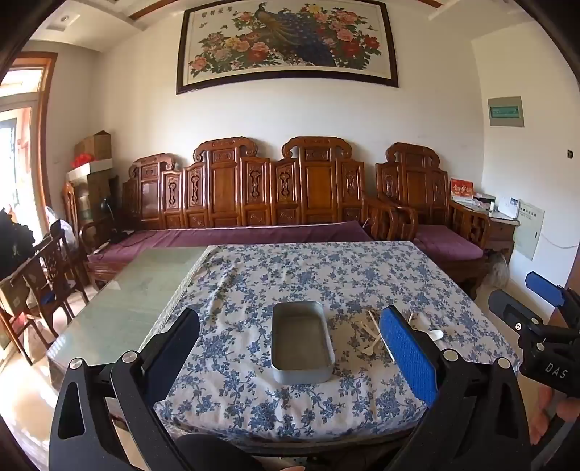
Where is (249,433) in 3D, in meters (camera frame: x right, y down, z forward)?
(-0.072, 0.331, 0.286)

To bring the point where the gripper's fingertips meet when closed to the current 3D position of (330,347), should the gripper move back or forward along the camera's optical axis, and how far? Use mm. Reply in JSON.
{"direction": "forward", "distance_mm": 295}

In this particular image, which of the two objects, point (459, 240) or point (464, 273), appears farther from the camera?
point (459, 240)

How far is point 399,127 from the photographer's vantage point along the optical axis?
1.47 metres

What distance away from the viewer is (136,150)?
1.56m

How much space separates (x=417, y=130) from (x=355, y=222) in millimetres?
996

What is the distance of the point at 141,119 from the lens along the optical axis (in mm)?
1447

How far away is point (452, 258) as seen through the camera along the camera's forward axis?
1079 millimetres

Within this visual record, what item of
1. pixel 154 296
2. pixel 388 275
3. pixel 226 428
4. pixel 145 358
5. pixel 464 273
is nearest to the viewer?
pixel 145 358

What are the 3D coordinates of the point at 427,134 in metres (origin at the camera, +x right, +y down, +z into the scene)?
(1.180, -0.955, 1.465)

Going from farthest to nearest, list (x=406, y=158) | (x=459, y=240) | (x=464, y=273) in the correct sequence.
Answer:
(x=406, y=158) → (x=459, y=240) → (x=464, y=273)

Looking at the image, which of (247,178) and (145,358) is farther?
(247,178)

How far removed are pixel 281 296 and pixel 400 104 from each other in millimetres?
1774

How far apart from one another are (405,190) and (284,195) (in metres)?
0.96

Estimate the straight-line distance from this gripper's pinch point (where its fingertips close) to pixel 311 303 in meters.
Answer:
0.44

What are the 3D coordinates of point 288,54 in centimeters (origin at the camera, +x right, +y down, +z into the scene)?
(-1.0, -149.3, 125.9)

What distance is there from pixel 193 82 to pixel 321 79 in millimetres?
1043

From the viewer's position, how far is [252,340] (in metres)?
0.50

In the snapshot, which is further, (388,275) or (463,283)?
(463,283)

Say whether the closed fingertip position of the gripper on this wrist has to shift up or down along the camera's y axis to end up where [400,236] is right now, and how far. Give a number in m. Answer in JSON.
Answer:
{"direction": "up", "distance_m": 0.093}

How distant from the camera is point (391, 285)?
0.68m

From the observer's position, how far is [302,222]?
1.65 metres

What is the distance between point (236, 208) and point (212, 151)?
19.67 inches

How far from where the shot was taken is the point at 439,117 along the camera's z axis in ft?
4.56

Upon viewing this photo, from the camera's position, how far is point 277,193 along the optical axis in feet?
5.31

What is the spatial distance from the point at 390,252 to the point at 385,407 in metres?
0.72

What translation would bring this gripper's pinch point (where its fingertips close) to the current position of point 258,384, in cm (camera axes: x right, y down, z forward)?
(-6.3, 24.2, 25.3)
